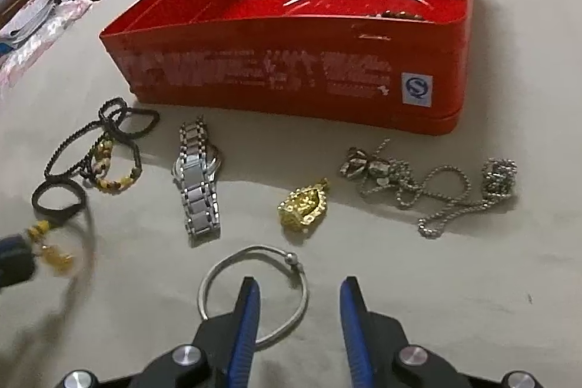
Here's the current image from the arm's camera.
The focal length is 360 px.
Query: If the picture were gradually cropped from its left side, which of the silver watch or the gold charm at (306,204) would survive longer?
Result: the gold charm
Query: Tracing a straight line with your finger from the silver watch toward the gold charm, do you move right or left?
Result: right
